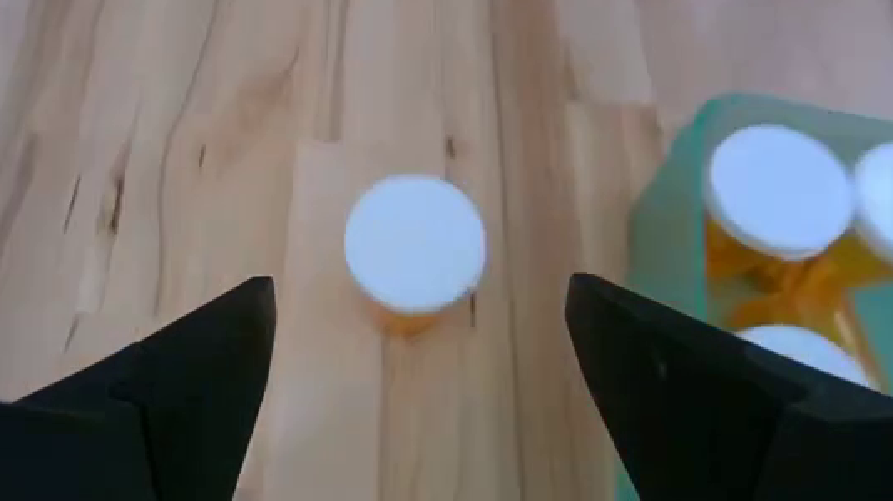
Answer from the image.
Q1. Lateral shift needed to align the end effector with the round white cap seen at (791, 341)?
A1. right: 10.9 centimeters

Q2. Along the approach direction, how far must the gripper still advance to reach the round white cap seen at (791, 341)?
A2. 3.5 centimeters

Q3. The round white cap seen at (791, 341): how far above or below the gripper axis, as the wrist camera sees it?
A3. down: 3.3 centimeters

